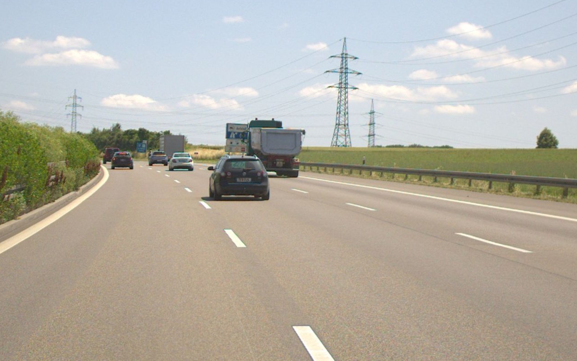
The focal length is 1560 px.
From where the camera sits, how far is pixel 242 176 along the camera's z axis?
159 ft

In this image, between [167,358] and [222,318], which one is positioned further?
[222,318]

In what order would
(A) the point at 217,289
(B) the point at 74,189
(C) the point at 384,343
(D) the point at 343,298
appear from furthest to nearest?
(B) the point at 74,189 > (A) the point at 217,289 > (D) the point at 343,298 > (C) the point at 384,343

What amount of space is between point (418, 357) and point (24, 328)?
3.76 m

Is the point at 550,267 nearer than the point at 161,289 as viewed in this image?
No

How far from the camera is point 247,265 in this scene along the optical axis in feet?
68.2

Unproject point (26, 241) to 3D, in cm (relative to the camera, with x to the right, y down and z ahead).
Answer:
(-440, 102, 2606)

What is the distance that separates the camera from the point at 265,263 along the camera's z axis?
21264 millimetres

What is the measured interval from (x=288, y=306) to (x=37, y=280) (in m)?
4.17

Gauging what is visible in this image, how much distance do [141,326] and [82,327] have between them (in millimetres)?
509

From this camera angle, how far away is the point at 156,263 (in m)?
21.2

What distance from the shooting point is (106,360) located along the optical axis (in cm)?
1137

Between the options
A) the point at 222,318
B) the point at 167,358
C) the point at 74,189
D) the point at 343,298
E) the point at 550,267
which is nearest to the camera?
the point at 167,358

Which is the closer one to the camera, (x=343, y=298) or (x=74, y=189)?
(x=343, y=298)

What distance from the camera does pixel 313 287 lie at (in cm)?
1761

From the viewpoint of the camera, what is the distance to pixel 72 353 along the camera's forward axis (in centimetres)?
1183

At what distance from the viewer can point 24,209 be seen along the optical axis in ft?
106

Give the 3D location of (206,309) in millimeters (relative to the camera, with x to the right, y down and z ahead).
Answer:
(-788, 1232, 14955)

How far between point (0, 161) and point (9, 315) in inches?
583

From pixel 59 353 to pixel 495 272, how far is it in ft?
30.2

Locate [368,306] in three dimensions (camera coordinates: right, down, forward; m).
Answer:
(0.78, 1.23, 15.36)

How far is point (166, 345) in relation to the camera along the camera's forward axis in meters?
12.2

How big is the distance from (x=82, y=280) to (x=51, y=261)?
9.90ft
